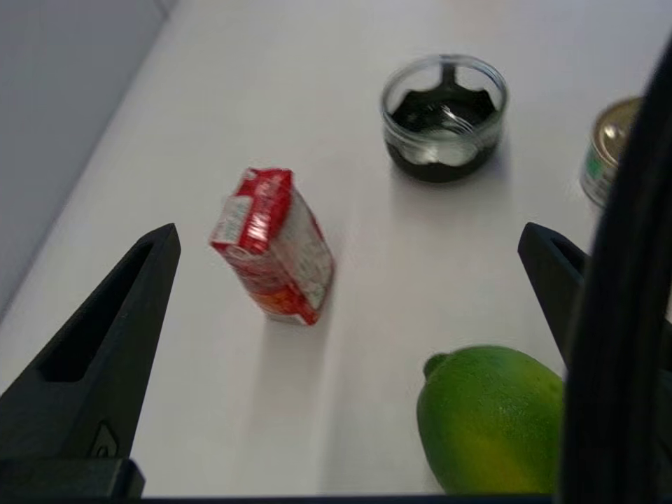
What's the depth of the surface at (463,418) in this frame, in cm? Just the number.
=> 17.7
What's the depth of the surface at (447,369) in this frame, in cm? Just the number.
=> 19.1
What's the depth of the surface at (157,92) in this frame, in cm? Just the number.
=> 44.9
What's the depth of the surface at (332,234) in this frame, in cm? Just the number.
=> 30.9
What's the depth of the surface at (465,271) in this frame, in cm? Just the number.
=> 27.4
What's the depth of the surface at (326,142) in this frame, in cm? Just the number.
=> 35.8
